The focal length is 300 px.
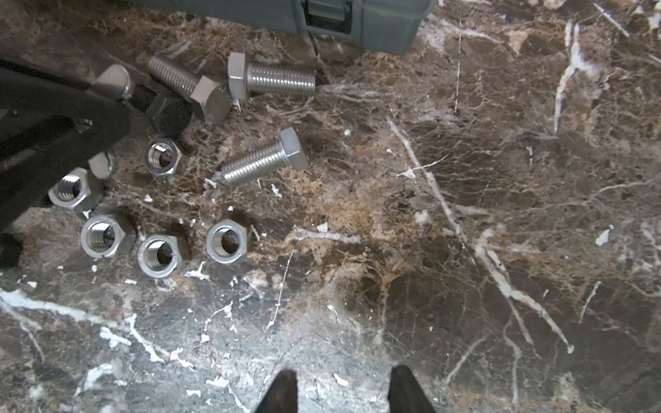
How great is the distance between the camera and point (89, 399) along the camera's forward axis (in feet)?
0.605

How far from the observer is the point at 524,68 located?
0.192 metres

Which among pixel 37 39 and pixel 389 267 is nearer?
pixel 389 267

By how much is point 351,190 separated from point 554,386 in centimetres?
16.5

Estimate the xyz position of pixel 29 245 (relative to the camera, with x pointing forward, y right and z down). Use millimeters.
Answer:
(194, -186, 23)

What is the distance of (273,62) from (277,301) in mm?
142

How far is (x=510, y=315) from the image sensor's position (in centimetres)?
17.8

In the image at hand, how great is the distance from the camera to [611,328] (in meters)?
0.175

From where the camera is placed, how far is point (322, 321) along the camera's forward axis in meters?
0.183

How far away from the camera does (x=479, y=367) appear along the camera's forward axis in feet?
0.579

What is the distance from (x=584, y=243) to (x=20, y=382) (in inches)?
13.89

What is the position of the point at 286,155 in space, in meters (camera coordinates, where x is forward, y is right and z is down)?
(0.170, -0.024, -0.026)

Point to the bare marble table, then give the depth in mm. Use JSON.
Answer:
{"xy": [518, 225], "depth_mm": 183}

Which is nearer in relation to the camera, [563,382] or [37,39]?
[563,382]

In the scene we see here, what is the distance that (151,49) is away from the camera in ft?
0.664

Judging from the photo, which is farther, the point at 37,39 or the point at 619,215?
the point at 37,39

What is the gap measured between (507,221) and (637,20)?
15.3 cm

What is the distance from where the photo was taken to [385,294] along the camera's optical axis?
0.599 feet
